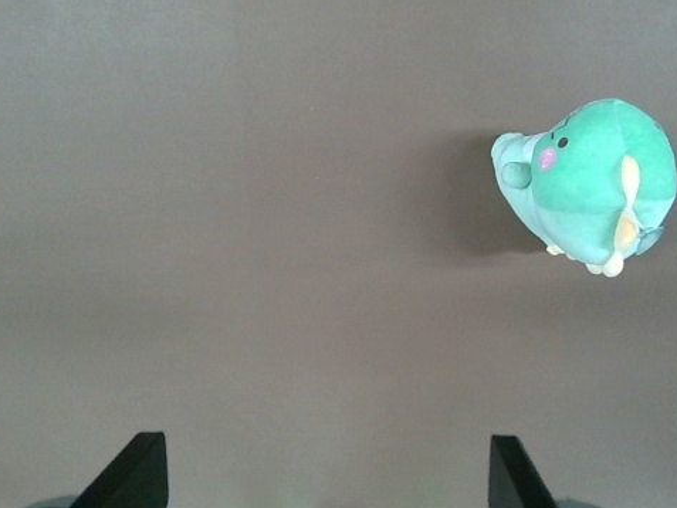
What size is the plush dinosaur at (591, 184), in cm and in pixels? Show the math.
Actual span ≈ 11.9 cm
Edge pixels: (568, 119), (621, 268)
Apparent span = √((621 − 568)² + (268 − 119)²) = 158 px
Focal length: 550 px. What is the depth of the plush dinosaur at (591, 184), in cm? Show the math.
Distance from the camera = focal length × actual span / apparent span = 550 × 11.9 / 158 = 41.4 cm
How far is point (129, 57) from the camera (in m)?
0.537
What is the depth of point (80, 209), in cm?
58.2
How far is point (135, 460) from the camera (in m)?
0.131
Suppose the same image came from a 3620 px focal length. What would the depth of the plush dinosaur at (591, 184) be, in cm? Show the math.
Distance from the camera = focal length × actual span / apparent span = 3620 × 11.9 / 158 = 272.6 cm
